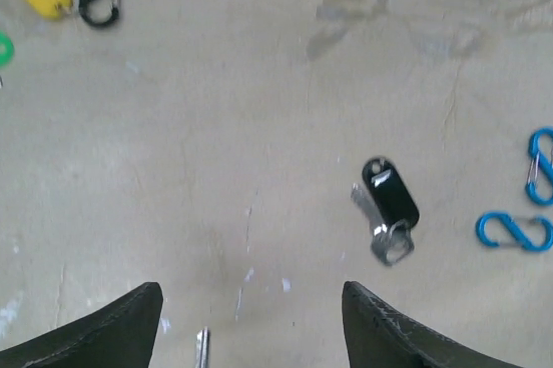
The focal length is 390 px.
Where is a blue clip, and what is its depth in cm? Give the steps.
Pixel: (540, 161)
Edge pixels: (544, 205), (546, 127)
Size in pixels = √((546 − 544)² + (205 − 127)²) = 78 px
True size ≈ 5.2 cm
Distance from the camera = focal length × true size / size in pixels = 390 × 5.2 / 78 = 26.0 cm
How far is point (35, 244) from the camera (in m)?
0.213
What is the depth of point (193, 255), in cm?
22.3
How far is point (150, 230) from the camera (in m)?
0.221
